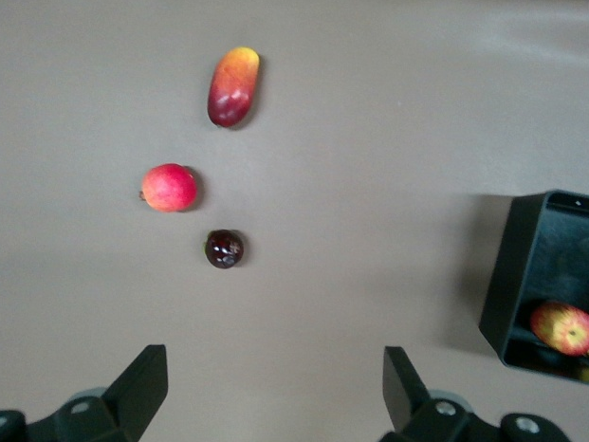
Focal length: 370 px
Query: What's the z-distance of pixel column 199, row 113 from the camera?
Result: Looks like 0.594 m.
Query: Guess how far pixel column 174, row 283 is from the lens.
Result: Maybe 0.623 m.
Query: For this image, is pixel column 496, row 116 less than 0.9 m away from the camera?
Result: yes
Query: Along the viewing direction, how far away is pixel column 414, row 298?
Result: It's about 0.585 m away.
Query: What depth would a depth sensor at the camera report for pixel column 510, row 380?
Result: Looks like 0.582 m.
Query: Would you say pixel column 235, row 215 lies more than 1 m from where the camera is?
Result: no
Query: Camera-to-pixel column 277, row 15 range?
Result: That's 0.570 m.
